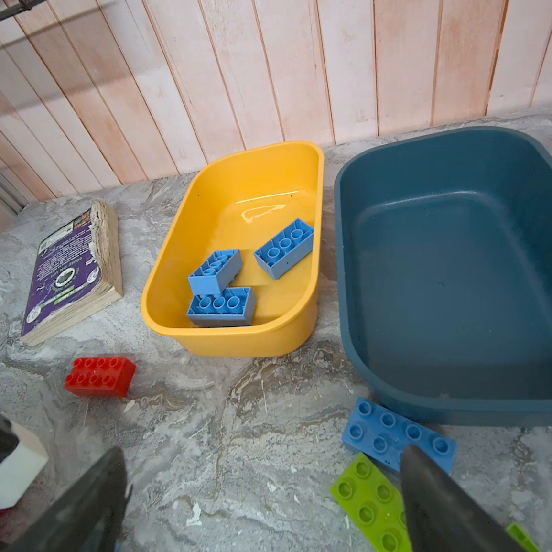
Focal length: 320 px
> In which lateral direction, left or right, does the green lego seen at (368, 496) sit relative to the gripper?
Right.
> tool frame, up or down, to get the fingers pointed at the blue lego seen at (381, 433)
Down.
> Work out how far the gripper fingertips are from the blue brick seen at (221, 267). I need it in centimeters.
24.0 cm.
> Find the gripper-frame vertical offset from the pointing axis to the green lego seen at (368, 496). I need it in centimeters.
11.0 cm down.
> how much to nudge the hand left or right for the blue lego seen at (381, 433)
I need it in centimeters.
8.2 cm right.
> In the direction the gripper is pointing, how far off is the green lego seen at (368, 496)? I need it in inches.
2.2 in.
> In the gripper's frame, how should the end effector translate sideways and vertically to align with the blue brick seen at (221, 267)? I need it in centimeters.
3.7 cm left / 4.7 cm down.
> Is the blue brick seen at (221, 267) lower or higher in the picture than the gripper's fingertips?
Higher.
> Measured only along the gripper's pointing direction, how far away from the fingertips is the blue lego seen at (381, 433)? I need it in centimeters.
8.5 cm.
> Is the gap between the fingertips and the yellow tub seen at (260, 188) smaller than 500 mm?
Yes.
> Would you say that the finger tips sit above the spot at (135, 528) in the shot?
Yes.
